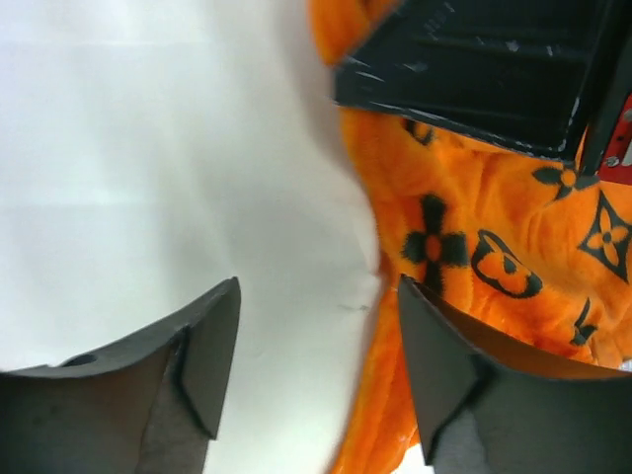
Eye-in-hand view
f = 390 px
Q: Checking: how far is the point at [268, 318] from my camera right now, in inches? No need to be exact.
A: Around 7 in
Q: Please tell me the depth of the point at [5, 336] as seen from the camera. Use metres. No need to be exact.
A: Around 0.15 m
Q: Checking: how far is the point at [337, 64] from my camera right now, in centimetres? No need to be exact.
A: Around 13 cm
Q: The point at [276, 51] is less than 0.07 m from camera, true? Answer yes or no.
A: No
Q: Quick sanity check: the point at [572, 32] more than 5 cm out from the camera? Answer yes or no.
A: Yes
